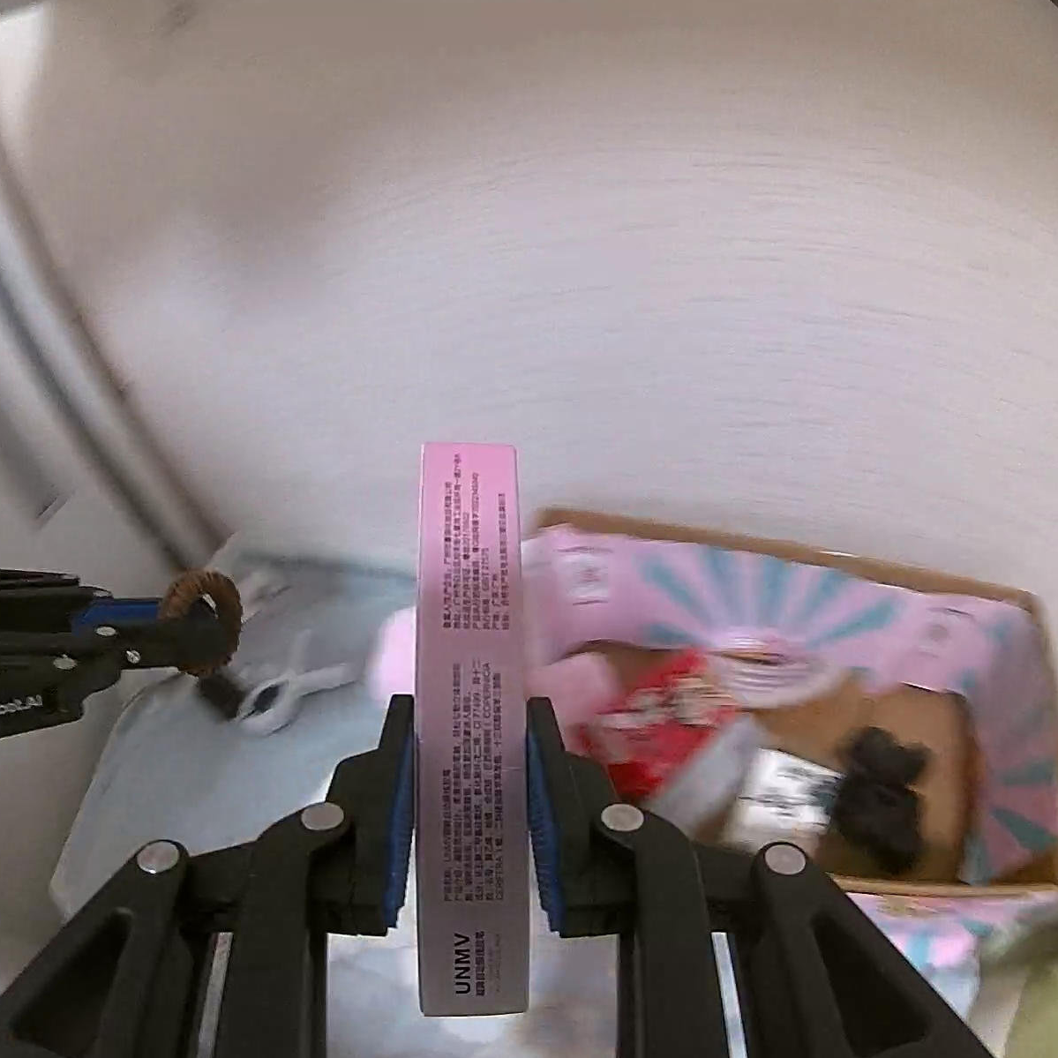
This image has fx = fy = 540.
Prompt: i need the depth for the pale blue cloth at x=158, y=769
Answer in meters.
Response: 0.438 meters

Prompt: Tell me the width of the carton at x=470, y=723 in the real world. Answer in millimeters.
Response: 22 millimeters

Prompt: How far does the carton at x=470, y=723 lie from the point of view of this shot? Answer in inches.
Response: 4.1 inches

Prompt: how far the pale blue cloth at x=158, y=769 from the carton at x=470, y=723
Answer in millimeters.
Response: 476 millimeters

